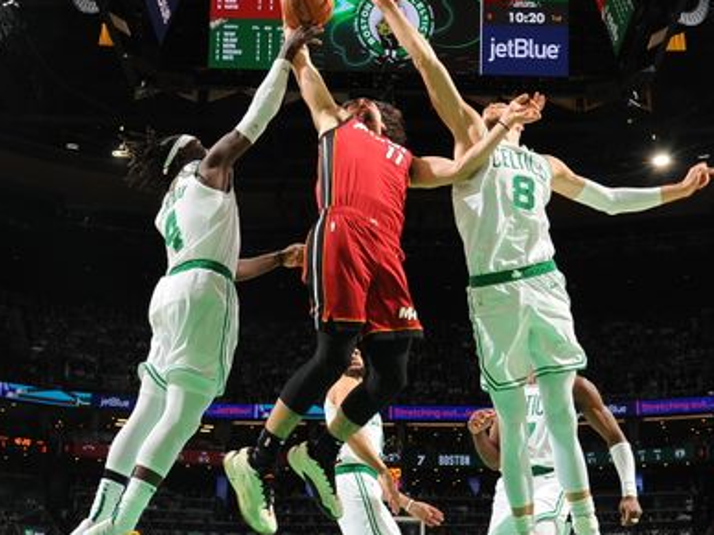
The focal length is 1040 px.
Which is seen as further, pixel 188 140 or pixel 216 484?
pixel 216 484

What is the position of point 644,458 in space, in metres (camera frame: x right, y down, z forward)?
(9.29, 6.17, 33.22)

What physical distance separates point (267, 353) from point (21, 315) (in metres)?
7.78

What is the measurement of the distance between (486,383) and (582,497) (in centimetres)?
74

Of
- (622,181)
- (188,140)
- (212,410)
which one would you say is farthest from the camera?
(212,410)

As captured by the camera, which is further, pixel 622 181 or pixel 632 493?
pixel 622 181

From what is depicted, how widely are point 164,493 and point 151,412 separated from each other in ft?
93.0

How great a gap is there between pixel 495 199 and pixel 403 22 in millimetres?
1031

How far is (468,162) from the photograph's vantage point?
5042mm

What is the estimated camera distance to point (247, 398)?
32155mm

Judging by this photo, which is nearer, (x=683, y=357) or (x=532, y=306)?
(x=532, y=306)

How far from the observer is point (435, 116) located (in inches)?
584

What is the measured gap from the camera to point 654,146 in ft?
76.5

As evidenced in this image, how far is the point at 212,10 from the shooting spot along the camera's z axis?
10731 mm

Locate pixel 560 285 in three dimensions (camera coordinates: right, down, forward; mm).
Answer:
(1064, 96, 5389)

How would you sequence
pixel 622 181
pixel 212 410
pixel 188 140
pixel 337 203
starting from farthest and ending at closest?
pixel 212 410 > pixel 622 181 > pixel 188 140 > pixel 337 203

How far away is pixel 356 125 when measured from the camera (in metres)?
5.25

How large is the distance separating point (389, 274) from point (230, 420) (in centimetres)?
2783

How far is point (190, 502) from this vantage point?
108 ft

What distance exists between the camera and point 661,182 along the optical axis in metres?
25.9

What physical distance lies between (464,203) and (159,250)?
27.7 m

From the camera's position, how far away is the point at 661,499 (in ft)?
110

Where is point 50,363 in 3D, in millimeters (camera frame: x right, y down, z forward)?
(-9052, 2823, 31856)
